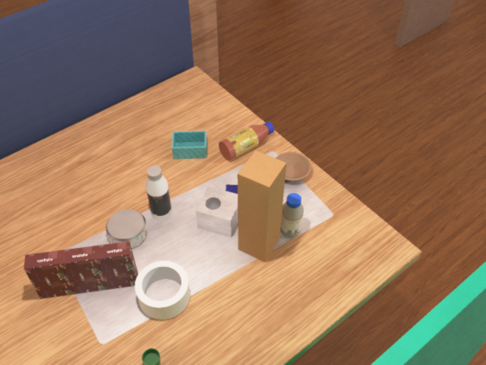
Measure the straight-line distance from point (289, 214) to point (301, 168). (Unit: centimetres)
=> 20.7
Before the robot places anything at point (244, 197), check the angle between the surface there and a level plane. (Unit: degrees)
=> 90
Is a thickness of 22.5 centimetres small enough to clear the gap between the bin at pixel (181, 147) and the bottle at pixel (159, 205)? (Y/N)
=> N
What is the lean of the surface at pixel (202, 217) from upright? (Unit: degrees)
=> 0
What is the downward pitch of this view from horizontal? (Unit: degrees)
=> 49
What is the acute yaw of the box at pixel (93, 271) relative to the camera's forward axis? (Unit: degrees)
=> 81
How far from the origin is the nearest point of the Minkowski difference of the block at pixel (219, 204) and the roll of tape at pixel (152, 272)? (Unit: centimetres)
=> 12.4
